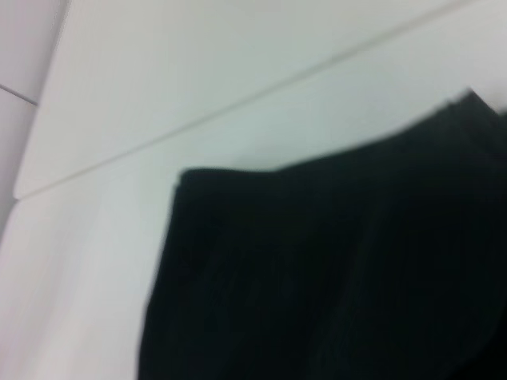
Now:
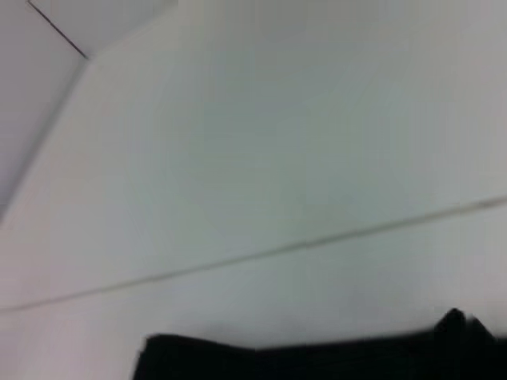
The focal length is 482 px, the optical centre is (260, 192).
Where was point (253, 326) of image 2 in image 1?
[268, 148]
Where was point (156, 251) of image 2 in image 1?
[175, 103]
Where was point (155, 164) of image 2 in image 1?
[162, 20]
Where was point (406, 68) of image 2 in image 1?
out of view
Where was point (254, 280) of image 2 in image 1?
[266, 108]
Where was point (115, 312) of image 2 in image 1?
[148, 162]
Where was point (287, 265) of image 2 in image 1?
[294, 88]
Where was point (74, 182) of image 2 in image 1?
[92, 55]
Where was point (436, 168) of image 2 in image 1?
out of view
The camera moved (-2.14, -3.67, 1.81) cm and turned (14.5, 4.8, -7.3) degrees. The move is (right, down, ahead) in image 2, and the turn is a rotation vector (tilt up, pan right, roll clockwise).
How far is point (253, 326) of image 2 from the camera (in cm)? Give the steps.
Match in image 1: (268, 148)
Lens distortion: small
Corrected for the turn = (268, 148) rotated by (-14.5, -4.8, 7.3) degrees = (225, 269)
Parallax in y = 269 - 326 = -57 px
Pixels from centre = 269 - 192 = 77 px
Depth = (focal length * move down - pixels from centre * move ahead) / parallax = (482 * (-3.67) - 77 * 1.81) / (-57) = (-1768.94 - 139.37) / (-57) = -1908.31 / (-57) = 33.5 cm
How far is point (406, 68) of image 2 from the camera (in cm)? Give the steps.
Match in image 1: out of view, so can't triangulate
Estimated depth ~ 41.1 cm
